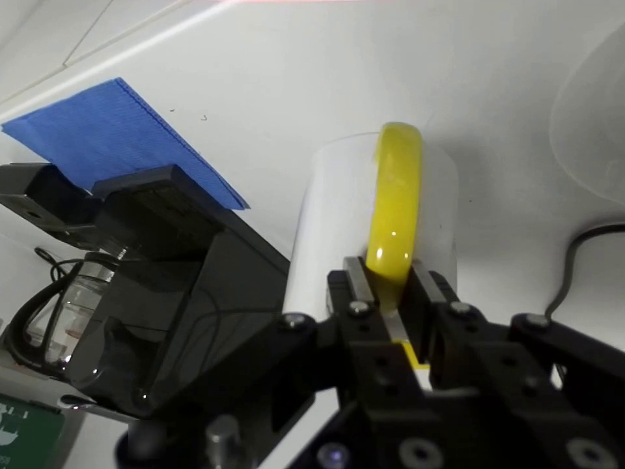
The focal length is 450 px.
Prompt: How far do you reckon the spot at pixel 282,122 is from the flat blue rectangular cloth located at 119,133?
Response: ~19.1cm

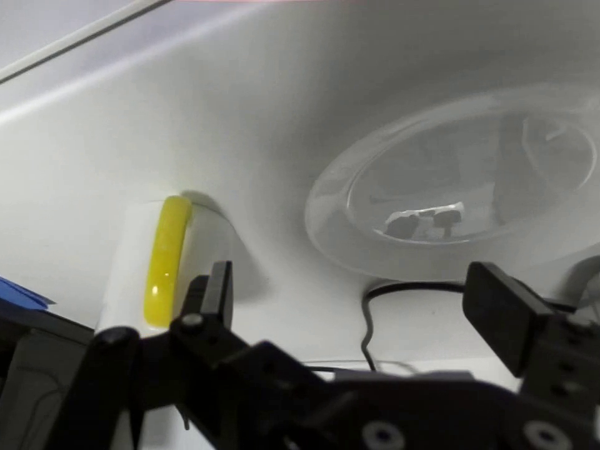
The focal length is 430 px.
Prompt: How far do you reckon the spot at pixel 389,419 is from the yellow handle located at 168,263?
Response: ~16.4cm

